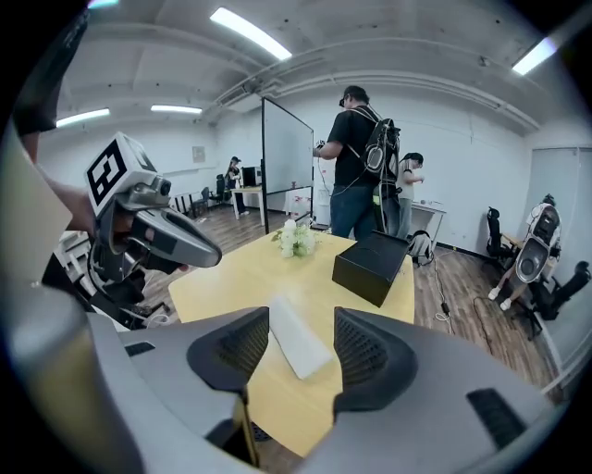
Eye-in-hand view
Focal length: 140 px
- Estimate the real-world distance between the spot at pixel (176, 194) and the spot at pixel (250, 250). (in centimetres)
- 497.8 centimetres
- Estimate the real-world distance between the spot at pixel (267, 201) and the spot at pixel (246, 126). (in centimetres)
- 251.9 centimetres
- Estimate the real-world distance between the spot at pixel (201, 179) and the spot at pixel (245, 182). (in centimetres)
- 248.4 centimetres
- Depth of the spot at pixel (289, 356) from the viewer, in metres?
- 0.197 metres
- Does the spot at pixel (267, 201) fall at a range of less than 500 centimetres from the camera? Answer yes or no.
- Yes
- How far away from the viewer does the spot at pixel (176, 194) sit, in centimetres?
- 352.2 centimetres
